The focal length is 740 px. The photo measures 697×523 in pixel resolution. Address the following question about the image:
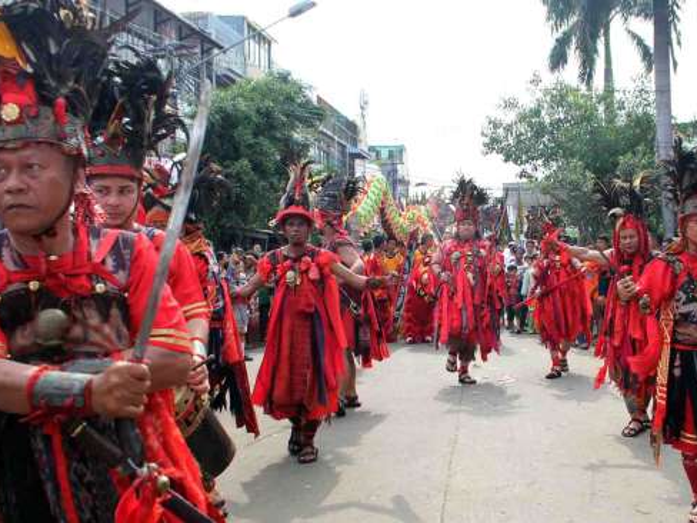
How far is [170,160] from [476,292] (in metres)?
4.75

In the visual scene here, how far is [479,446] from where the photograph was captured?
6.37 metres

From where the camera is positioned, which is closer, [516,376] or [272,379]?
[272,379]

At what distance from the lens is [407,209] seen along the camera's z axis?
819 inches

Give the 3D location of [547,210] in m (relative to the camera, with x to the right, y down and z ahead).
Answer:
(2.86, -0.73, 10.51)

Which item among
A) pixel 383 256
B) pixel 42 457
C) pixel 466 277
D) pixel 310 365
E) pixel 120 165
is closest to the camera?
pixel 42 457

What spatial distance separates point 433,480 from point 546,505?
0.89 m

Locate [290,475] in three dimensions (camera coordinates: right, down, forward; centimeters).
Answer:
(-45, 166, 581)

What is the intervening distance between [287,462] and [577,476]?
91.3 inches

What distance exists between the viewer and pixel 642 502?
4.91 m

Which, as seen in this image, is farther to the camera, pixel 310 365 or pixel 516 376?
pixel 516 376

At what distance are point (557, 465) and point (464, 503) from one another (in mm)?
1198

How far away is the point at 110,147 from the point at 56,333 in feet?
4.61

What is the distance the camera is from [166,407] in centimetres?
252

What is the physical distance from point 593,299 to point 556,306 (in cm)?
248

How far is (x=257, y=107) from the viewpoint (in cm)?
2124

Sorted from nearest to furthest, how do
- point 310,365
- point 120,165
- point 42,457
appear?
point 42,457 < point 120,165 < point 310,365

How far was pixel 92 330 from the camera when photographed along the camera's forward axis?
2334 millimetres

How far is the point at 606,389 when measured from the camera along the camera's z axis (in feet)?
29.1

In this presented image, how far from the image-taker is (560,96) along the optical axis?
25849 millimetres

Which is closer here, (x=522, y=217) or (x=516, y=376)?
(x=516, y=376)

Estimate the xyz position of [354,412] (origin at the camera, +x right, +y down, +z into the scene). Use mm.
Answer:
(72, 1621, 7982)

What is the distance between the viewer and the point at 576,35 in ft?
71.7
